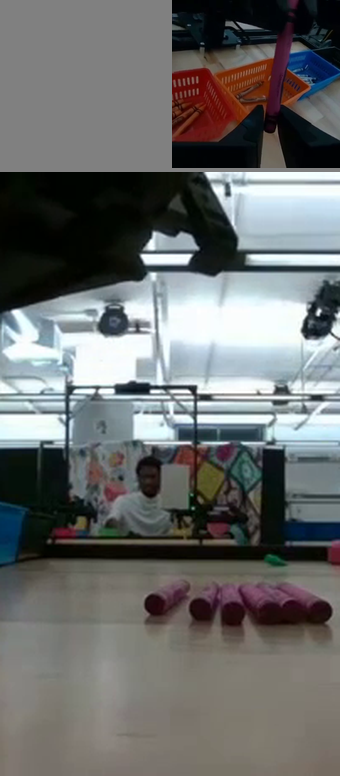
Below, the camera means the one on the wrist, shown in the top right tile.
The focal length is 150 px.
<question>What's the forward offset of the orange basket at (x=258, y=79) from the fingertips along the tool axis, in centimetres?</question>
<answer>22.8 centimetres</answer>
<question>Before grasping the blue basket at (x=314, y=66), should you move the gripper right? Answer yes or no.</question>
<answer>yes</answer>
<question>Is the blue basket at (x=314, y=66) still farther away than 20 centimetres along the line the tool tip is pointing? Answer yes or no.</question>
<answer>yes</answer>
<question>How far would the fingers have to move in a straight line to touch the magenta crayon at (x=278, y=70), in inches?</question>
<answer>1.4 inches</answer>
